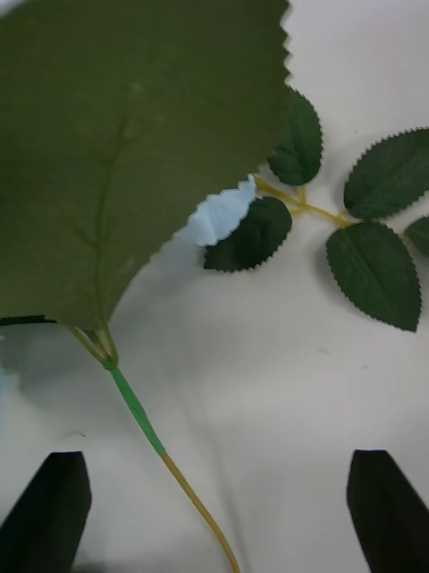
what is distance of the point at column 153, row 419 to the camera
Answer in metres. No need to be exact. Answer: 0.16
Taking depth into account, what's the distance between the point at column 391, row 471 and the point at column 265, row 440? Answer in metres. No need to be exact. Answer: 0.07
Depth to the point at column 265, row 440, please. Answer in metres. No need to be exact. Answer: 0.16
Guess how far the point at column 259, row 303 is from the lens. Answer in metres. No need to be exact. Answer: 0.16
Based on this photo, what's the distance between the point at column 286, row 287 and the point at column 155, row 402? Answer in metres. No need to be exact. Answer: 0.08
